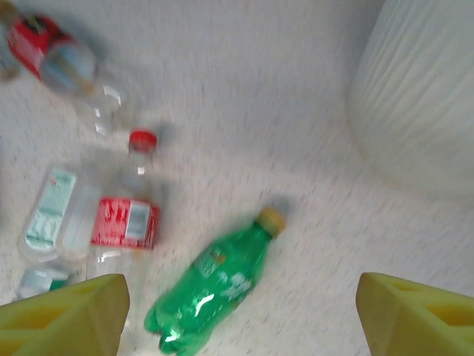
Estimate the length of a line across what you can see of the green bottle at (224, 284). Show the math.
True size ≈ 5.8 cm
Edges: (196, 258), (242, 301)
Apparent size = √((242 - 196)² + (301 - 258)²) = 63 px
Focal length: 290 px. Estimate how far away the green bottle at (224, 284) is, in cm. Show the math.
Depth = focal length · true size / apparent size = 290 · 5.8 / 63 = 26.7 cm
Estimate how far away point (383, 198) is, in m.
0.330
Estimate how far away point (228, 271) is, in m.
0.259
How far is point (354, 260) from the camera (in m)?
0.312
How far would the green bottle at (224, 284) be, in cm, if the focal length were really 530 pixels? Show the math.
Depth = focal length · true size / apparent size = 530 · 5.8 / 63 = 48.8 cm
